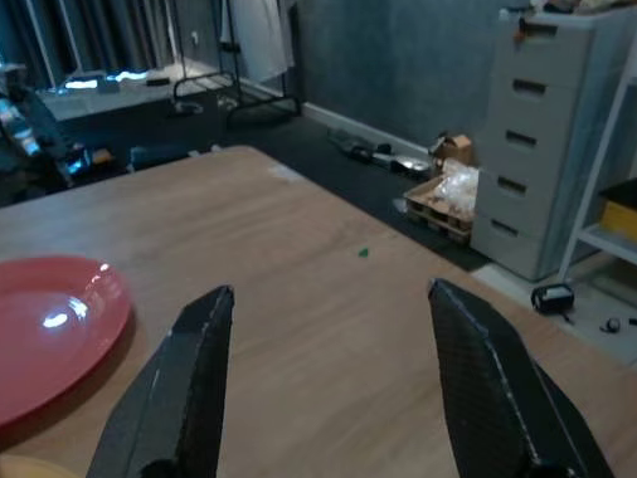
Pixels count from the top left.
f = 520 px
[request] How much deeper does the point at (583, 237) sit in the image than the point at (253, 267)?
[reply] About 98.6 centimetres.
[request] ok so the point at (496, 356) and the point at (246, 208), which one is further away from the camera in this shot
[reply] The point at (246, 208).
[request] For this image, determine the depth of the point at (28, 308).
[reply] About 40.4 centimetres.
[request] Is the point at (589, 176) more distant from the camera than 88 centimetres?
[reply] Yep.
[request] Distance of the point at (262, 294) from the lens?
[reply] About 42.3 centimetres.
